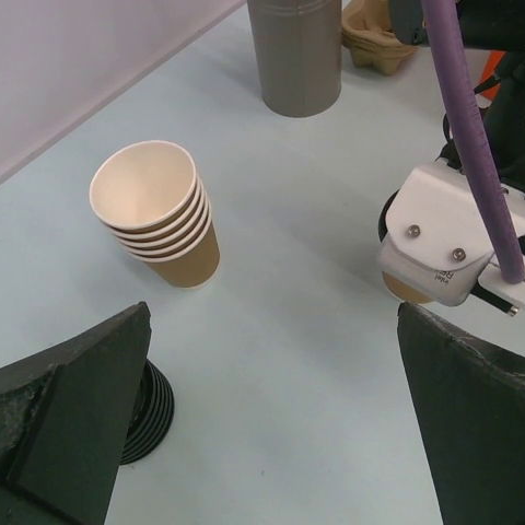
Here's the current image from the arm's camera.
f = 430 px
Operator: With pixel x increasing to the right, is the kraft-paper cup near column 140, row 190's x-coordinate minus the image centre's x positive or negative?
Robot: Negative.
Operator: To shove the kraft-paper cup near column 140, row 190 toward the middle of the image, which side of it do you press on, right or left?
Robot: Left.
